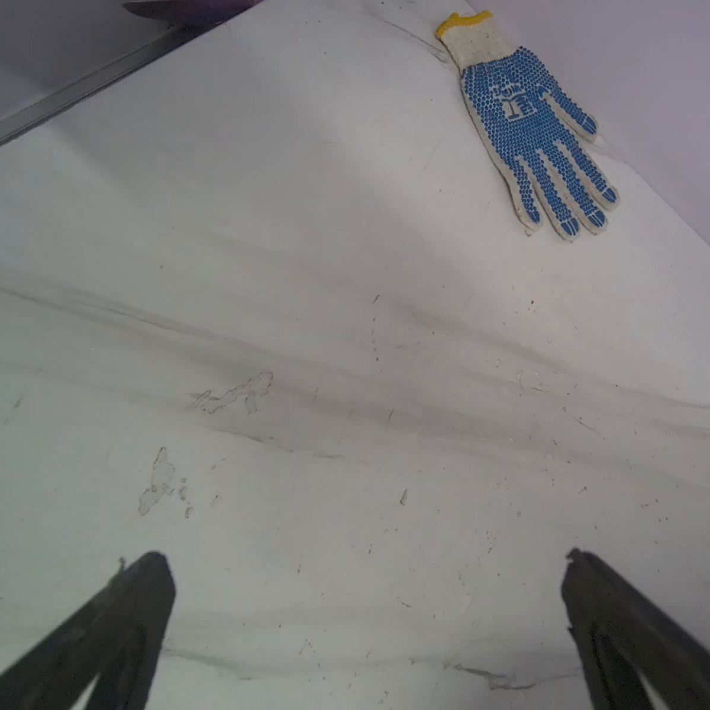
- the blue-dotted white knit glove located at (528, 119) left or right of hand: Right
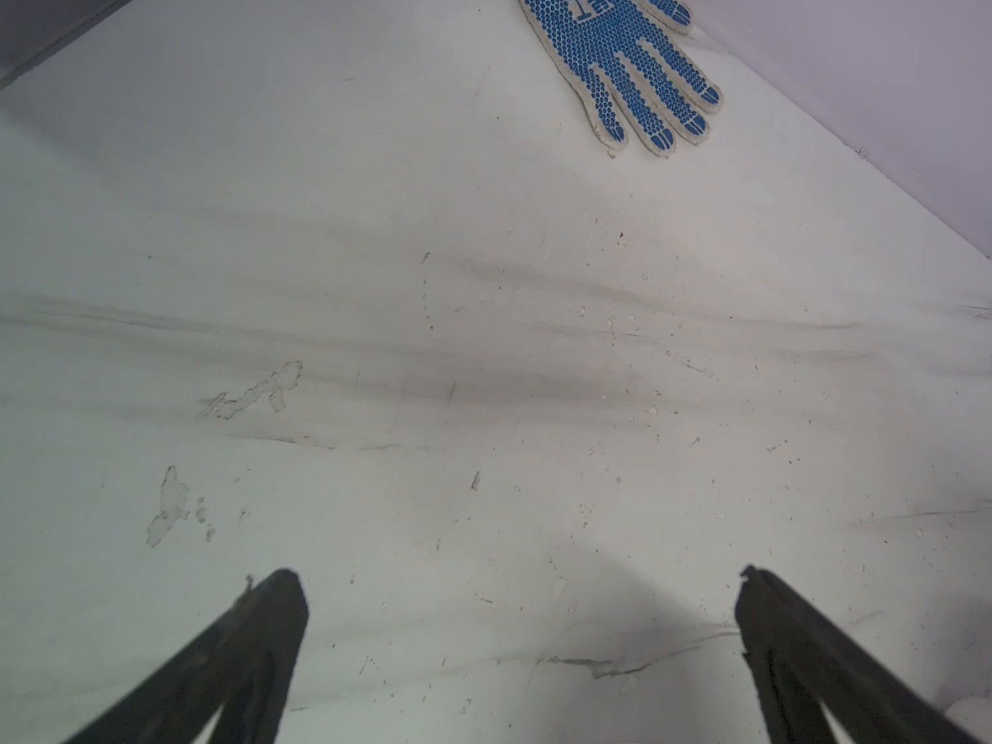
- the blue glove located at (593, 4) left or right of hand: Right
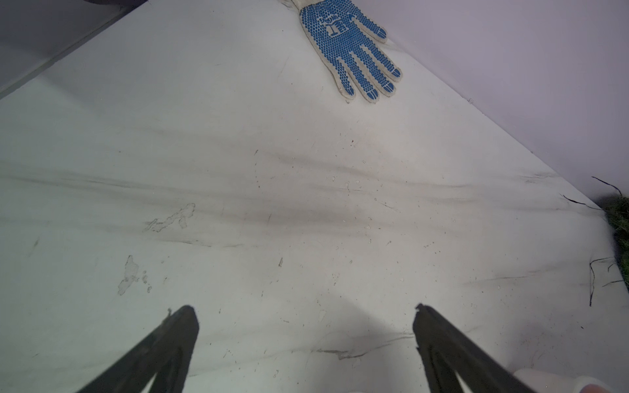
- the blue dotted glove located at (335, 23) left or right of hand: Right
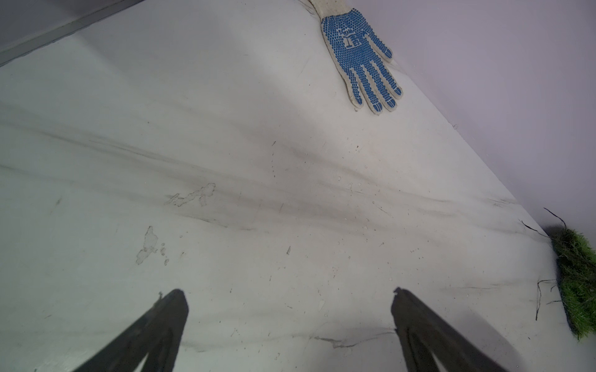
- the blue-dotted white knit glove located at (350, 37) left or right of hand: Right
